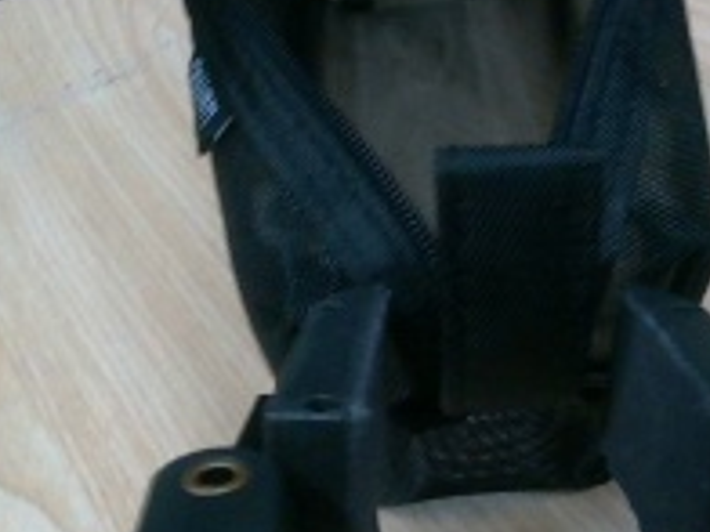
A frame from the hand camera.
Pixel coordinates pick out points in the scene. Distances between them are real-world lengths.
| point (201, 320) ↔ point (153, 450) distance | 0.035 meters |
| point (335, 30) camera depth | 0.264 meters |
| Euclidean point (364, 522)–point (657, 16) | 0.087 meters |
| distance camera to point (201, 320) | 0.186 meters |
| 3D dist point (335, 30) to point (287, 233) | 0.179 meters |
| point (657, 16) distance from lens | 0.117 meters |
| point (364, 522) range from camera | 0.075 meters |
